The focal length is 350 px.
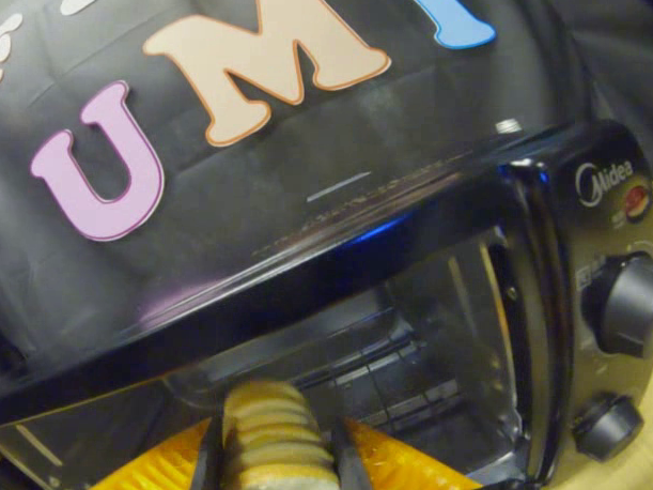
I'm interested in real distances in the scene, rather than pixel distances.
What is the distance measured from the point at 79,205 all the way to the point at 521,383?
0.689 metres

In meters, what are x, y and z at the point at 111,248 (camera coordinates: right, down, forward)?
(-0.384, -0.002, 0.547)

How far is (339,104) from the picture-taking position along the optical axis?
1.681 feet

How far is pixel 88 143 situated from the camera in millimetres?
505

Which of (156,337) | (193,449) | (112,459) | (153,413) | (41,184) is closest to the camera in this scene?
(156,337)

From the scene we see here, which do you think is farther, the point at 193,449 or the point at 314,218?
the point at 314,218

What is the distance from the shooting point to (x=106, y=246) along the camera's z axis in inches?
21.48

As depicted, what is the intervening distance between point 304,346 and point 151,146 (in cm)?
44.8

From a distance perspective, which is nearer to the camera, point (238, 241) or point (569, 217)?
point (569, 217)

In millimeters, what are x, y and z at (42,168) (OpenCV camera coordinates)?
(-544, -197, 507)

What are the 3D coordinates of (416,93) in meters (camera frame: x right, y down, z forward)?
(0.154, -0.287, 0.515)

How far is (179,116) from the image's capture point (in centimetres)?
50.0

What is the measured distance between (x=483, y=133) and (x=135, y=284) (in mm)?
690

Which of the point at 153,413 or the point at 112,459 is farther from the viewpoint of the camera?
the point at 153,413

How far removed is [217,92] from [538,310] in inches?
21.76

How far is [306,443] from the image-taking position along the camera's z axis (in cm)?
11.0

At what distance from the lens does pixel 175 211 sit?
53.6cm

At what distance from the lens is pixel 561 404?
0.296 ft

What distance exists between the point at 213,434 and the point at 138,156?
0.547 m

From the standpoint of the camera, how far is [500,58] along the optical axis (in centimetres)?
50.6

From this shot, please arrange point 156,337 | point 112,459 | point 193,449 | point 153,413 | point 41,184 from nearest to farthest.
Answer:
1. point 156,337
2. point 193,449
3. point 112,459
4. point 153,413
5. point 41,184

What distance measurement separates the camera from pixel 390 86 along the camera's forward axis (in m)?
0.510

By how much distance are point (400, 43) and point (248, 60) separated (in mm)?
255
